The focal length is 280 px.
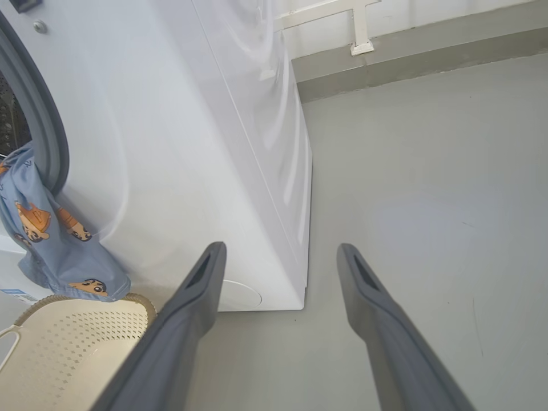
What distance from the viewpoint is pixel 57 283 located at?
12.70 inches

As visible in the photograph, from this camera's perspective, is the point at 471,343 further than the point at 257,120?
Yes

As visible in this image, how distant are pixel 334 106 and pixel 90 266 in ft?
2.367

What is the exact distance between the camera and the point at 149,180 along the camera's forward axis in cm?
24.4

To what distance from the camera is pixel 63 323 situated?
0.461 metres

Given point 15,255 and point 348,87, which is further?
point 348,87

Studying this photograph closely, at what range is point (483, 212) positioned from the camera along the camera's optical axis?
1.460 ft

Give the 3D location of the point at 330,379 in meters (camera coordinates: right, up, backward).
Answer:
(0.073, -0.223, -0.357)

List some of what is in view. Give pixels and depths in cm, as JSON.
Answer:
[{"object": "white fitting", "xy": [361, 34], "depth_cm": 82.2}]

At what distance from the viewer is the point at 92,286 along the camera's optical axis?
332 millimetres

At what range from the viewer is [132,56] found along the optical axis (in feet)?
0.553

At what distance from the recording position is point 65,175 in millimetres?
284

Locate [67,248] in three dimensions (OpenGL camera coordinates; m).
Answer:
(-0.229, -0.048, -0.307)

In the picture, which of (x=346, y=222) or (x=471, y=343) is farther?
(x=346, y=222)

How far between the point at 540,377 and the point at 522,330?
0.172ft

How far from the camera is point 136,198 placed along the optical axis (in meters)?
0.264

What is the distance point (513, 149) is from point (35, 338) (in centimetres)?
89.2

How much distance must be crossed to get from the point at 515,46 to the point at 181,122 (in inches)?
36.15
